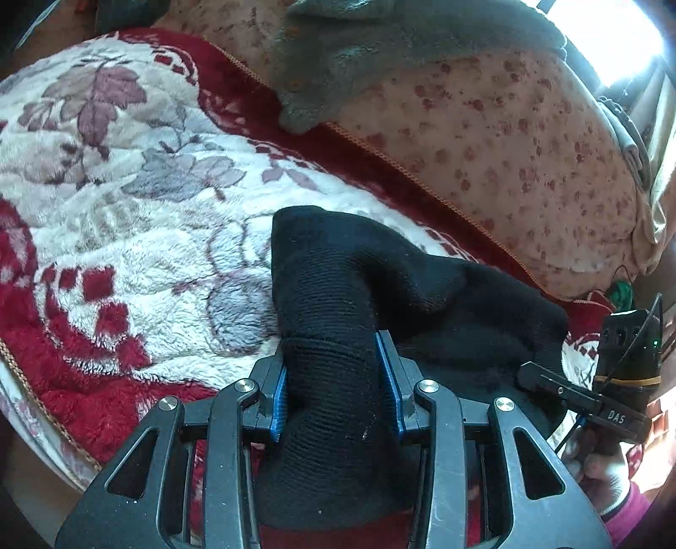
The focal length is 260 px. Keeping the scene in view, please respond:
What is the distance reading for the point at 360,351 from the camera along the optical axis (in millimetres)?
94

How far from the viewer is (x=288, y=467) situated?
0.067m

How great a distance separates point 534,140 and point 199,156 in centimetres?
59.7

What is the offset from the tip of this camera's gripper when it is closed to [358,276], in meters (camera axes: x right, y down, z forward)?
(0.011, -0.035, -0.016)

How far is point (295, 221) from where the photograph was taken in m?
0.133

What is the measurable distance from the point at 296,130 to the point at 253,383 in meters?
0.379

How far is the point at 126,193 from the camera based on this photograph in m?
0.170

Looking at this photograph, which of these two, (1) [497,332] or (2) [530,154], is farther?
(2) [530,154]

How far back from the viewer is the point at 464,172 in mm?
394

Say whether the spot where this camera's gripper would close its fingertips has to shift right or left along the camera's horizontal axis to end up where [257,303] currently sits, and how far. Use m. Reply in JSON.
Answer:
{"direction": "left", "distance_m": 0.049}

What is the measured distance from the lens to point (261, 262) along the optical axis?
18.1 centimetres

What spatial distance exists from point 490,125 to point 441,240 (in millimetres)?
270

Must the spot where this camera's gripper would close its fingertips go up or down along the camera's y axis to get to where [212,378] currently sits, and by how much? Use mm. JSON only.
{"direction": "down", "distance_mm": 21}

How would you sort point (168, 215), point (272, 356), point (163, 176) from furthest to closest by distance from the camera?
point (163, 176), point (168, 215), point (272, 356)

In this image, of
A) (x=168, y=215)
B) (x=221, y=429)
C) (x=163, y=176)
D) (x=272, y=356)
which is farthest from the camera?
(x=163, y=176)

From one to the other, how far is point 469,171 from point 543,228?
0.232 metres

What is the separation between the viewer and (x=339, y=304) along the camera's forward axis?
0.334 ft

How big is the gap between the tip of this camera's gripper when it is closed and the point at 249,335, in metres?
0.053

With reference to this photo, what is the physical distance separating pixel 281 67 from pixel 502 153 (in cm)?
42.7

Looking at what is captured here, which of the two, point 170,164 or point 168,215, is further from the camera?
point 170,164

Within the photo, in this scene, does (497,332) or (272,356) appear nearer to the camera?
(272,356)

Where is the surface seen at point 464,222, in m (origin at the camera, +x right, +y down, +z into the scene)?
(0.235, -0.099, 0.422)

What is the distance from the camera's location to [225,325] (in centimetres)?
14.3

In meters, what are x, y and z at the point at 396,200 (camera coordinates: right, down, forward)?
(0.096, -0.118, 0.384)

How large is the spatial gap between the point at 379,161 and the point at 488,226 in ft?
0.793

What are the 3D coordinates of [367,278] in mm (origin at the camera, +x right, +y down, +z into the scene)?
(15, 1, 120)

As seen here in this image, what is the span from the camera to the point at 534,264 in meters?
0.450
